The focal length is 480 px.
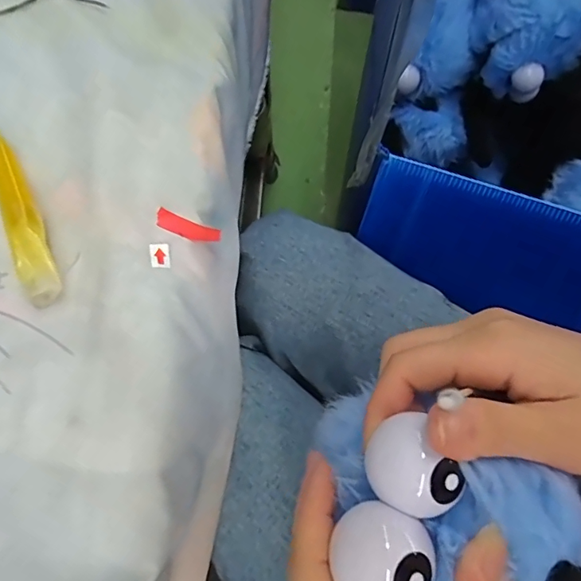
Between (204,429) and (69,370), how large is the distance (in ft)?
0.229

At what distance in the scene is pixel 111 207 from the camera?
8.77 inches

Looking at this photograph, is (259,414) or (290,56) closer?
(259,414)

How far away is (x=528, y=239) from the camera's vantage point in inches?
13.31

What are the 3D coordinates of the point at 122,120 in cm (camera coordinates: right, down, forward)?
(-8.4, -8.5, 23.9)

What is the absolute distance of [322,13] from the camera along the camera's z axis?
1.375 metres

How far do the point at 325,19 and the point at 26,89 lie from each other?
1.341 meters

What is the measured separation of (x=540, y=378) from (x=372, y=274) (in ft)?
0.555

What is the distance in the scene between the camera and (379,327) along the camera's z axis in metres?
0.319

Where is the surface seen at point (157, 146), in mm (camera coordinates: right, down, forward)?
(-66, -71, 238)

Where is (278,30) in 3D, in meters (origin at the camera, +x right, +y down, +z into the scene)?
(-0.034, -0.756, 1.393)

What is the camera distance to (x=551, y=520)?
6.18 inches

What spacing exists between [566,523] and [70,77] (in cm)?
29.0

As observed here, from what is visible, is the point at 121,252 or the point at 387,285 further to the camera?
the point at 387,285

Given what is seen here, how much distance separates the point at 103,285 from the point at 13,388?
55mm

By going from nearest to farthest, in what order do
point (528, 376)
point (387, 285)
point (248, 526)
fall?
1. point (528, 376)
2. point (248, 526)
3. point (387, 285)

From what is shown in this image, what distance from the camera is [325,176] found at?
1.135 m

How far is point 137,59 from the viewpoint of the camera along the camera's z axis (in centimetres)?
25.5

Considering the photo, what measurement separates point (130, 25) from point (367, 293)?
21.1cm

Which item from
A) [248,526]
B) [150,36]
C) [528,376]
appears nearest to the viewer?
[528,376]

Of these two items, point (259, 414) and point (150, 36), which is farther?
point (259, 414)

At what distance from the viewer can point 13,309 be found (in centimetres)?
20.7

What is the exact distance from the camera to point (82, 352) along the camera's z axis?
203 millimetres
